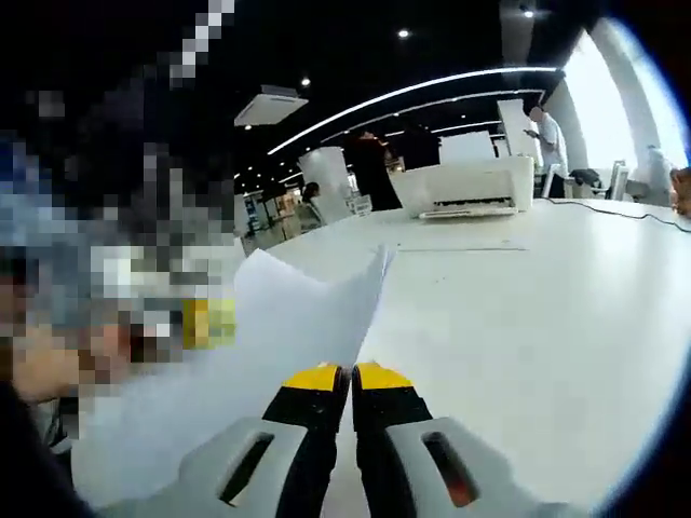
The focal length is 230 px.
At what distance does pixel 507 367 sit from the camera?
106 mm

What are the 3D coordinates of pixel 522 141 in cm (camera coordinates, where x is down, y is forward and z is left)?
(-262.9, 329.3, -380.3)

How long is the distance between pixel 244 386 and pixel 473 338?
0.585 ft

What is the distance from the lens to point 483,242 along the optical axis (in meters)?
0.331

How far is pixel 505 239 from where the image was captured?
318mm

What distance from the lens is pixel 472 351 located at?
132 millimetres

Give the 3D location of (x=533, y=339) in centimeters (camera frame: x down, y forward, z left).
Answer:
(5.5, 11.6, -13.5)

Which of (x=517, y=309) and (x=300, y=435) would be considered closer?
(x=300, y=435)

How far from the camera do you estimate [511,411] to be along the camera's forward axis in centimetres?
7.7

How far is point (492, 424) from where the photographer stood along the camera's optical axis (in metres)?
0.075

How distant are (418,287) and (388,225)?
1.494 feet

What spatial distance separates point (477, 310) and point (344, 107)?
4.671 meters

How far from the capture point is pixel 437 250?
34.9 centimetres

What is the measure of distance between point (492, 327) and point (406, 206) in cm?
58.7

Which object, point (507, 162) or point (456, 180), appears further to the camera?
point (456, 180)

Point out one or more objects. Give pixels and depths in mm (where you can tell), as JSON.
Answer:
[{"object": "cable", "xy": [639, 217]}, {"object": "table", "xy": [540, 313]}, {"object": "person", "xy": [545, 135]}, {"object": "printer", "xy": [464, 186], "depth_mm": 547}]

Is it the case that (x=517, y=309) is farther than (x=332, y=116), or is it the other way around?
(x=332, y=116)

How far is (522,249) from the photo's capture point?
0.857ft
